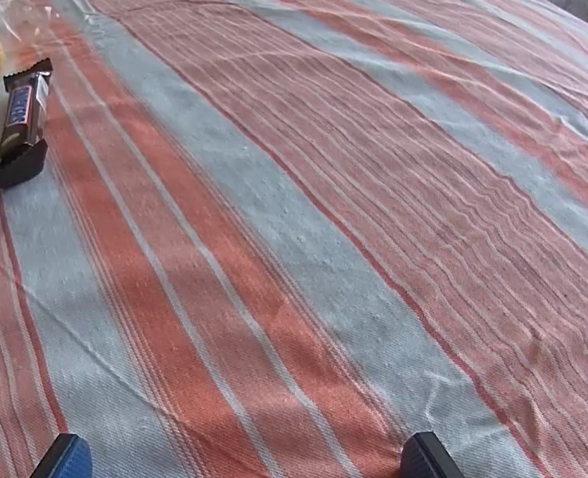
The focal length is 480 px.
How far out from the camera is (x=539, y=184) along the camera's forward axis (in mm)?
194

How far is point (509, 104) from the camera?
241 mm

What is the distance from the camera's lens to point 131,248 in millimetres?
161

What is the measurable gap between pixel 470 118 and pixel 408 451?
175 mm

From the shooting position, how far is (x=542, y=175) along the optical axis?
7.83 inches

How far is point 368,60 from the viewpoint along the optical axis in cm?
26.4

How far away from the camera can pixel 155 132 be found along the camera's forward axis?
0.687 feet

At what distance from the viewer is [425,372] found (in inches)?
5.16

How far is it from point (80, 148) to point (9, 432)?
0.439 feet

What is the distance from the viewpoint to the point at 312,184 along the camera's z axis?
0.185 meters

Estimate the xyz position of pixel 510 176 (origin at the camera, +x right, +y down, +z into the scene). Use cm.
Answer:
(9.5, -3.0, 19.6)

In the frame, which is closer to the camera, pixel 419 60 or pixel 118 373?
pixel 118 373

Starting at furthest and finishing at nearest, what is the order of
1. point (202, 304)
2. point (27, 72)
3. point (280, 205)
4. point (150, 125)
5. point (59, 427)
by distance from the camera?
1. point (27, 72)
2. point (150, 125)
3. point (280, 205)
4. point (202, 304)
5. point (59, 427)

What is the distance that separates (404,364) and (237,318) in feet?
0.167

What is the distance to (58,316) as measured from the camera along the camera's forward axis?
14.0 centimetres

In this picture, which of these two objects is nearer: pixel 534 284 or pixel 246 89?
pixel 534 284

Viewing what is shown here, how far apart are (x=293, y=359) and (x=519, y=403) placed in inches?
2.68

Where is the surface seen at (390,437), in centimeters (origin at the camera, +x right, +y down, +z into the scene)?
(2.6, 5.1, 11.7)

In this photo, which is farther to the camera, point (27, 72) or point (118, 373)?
point (27, 72)

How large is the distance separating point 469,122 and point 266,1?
19.4cm

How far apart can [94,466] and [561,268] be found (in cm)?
16.8

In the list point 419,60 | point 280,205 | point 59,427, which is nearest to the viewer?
point 59,427

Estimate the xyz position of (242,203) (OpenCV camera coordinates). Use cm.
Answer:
(-1.9, -1.3, 17.6)
